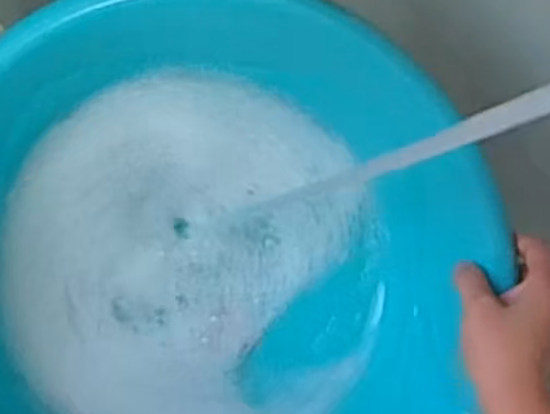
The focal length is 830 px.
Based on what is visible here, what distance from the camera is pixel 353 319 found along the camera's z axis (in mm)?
782

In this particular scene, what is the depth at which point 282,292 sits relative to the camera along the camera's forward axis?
775 millimetres

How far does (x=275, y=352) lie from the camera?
779 mm

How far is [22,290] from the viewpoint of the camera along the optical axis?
27.72 inches

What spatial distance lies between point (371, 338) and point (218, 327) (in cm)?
14.2

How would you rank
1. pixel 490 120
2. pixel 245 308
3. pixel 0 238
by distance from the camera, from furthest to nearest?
pixel 245 308
pixel 0 238
pixel 490 120

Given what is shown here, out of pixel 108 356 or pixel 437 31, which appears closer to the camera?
pixel 108 356

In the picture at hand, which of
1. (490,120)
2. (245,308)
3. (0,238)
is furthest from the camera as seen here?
(245,308)

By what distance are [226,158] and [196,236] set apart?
0.250 ft

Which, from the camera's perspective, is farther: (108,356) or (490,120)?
(108,356)

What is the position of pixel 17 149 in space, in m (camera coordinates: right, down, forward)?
(-0.214, -0.047, 0.684)

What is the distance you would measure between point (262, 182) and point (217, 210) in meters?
0.049

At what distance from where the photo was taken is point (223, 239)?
0.764 meters

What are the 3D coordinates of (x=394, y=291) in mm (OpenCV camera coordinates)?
(108, 77, 757)

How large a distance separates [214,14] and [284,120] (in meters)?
0.129

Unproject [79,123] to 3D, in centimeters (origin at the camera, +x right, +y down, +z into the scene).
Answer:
(-16.6, -7.0, 70.5)

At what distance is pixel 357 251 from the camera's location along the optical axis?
78.0cm

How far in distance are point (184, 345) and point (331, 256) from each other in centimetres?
15.9

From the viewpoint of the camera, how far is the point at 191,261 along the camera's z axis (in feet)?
2.496

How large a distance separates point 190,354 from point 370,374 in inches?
6.56

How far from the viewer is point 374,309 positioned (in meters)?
0.775

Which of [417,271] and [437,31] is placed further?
[437,31]

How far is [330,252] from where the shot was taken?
2.550 ft
